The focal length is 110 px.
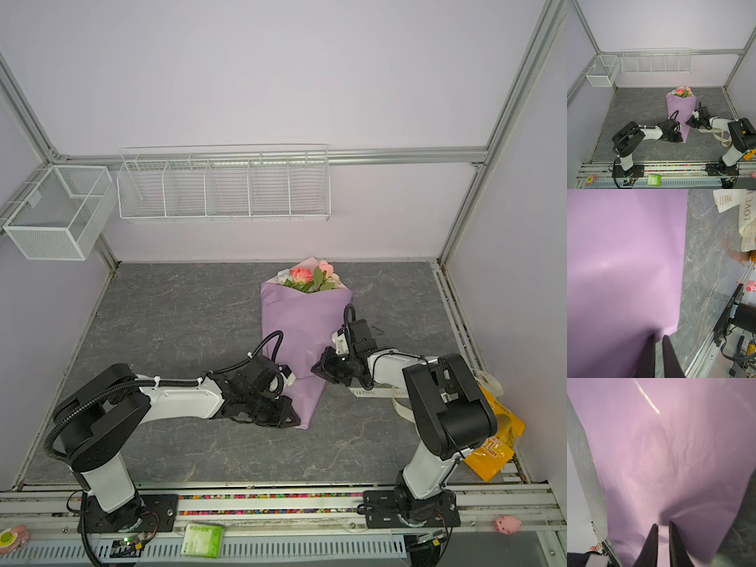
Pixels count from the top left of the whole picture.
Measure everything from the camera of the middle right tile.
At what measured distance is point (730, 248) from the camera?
21.3 centimetres

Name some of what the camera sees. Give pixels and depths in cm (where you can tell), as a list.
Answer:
- paper (601, 271)
- cream lettered ribbon (726, 200): 15.5 cm

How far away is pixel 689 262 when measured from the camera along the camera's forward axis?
123 mm

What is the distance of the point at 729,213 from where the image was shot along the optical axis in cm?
17.3

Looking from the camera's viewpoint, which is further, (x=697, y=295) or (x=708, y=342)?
(x=708, y=342)

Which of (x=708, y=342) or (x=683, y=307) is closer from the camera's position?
(x=683, y=307)

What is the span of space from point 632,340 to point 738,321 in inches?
11.86

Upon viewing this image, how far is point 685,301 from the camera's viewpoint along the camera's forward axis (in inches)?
5.30

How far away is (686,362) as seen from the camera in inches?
6.87

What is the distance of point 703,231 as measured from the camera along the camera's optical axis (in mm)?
132

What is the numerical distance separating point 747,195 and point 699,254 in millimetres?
156

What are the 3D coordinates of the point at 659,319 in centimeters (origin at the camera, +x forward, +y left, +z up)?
(10.1, 0.3, -3.2)

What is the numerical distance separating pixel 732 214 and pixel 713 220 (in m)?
0.073

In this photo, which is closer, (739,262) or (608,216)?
(608,216)

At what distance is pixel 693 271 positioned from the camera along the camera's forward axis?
5.20 inches

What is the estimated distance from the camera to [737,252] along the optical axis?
0.828ft

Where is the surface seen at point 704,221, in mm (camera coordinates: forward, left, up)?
(128, -51, 69)

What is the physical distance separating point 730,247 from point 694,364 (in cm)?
21.9
